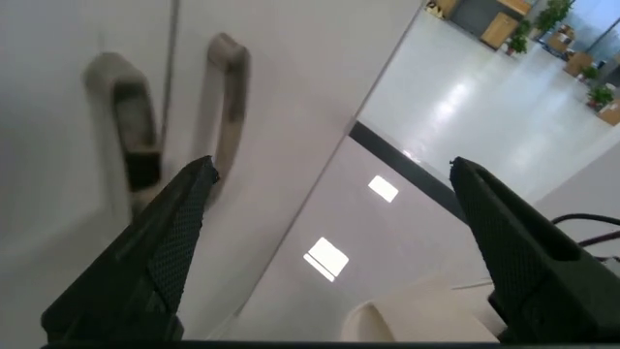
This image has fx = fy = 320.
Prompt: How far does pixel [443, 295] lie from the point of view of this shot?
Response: 10.7 in

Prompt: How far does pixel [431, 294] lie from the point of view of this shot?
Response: 10.7 in

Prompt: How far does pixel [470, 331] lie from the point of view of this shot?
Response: 9.7 in

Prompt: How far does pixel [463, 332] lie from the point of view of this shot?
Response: 9.7 in

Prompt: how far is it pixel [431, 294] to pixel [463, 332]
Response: 1.4 in

